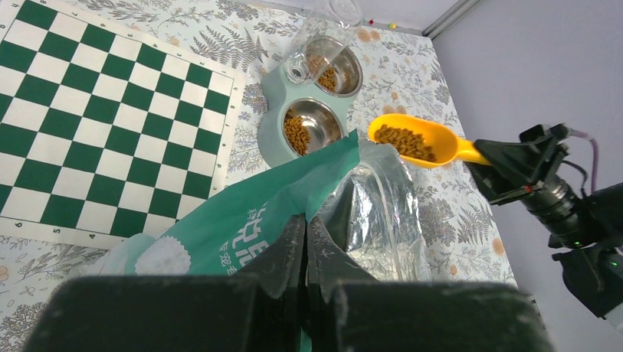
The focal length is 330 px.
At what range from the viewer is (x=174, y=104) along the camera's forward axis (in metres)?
0.506

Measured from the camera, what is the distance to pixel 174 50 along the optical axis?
536 mm

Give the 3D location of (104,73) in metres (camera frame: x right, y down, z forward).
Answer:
(-0.298, -0.147, 0.471)

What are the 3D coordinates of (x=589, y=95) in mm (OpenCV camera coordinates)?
(557, -162, 656)

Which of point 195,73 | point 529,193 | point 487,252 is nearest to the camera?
point 529,193

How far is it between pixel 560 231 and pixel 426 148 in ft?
0.711

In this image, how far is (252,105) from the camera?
0.575m

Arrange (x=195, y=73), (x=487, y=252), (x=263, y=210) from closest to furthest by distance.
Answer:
(x=263, y=210) < (x=195, y=73) < (x=487, y=252)

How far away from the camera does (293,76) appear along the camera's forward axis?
56.4cm

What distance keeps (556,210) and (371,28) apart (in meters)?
0.577

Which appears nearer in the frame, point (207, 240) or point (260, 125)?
point (207, 240)

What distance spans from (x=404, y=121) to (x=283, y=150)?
196mm

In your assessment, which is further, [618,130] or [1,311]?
[618,130]

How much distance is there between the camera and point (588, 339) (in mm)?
698

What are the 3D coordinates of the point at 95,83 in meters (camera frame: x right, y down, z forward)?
(-0.305, -0.131, 0.461)

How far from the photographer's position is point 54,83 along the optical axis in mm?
436

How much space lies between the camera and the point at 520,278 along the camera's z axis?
0.803m

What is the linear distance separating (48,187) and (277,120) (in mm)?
316

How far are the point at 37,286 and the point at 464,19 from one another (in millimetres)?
1016

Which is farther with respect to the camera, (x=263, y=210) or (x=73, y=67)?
(x=73, y=67)

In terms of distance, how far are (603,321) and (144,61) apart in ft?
3.277

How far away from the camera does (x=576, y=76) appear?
2.202 feet

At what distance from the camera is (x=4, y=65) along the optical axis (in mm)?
417
